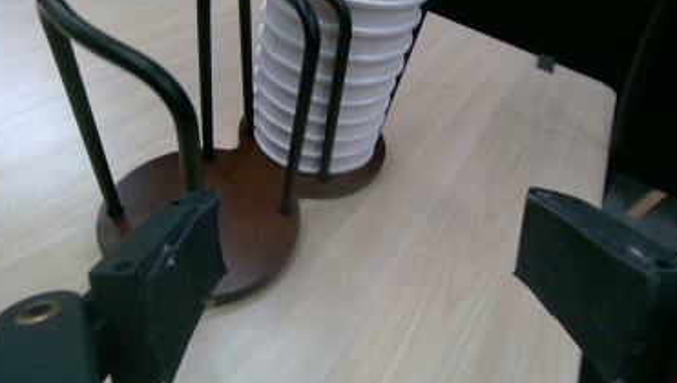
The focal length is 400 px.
Which one is farther, camera-wise: the surface at x=420, y=51 or the holder seen at x=239, y=205?
surface at x=420, y=51
Checking: how far is the surface at x=628, y=170 from my camera right now? [inches] Digits only.
57.8
Find the distance between the surface at x=225, y=146 and the camera. [inches] Digits only.
10.9
The surface at x=59, y=276 is how far from the camera? [inches] Digits only.
7.5
Is the surface at x=108, y=0 set back farther from the camera than the surface at x=552, y=259?
yes
In this picture, how far from the camera is the surface at x=340, y=334? [inches] Digits only.
7.9
